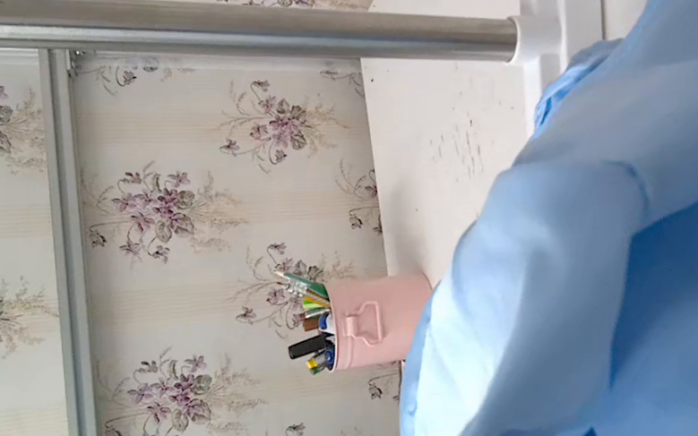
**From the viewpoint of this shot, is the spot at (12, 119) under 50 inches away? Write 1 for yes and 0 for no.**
1

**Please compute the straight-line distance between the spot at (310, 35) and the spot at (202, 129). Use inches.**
22 inches

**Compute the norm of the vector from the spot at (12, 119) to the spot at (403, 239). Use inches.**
20 inches

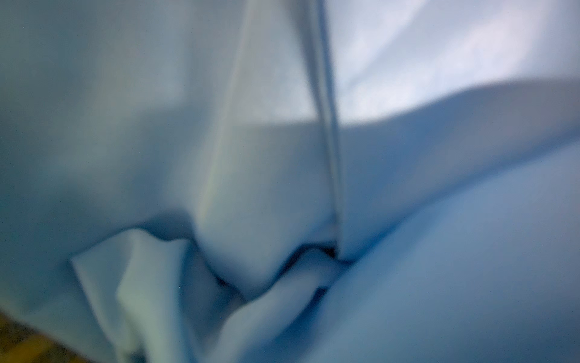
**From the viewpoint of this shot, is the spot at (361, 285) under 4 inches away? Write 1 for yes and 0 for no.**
1

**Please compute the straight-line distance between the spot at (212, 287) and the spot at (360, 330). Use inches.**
3 inches

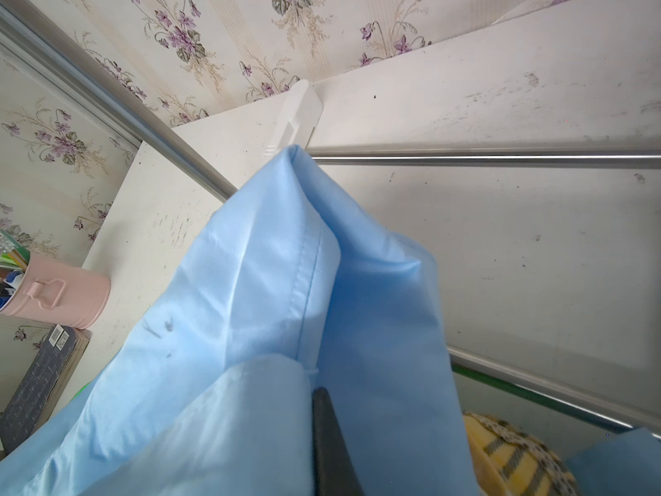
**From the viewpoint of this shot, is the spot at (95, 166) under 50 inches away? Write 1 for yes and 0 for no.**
1

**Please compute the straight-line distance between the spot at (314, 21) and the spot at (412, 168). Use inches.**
11 inches

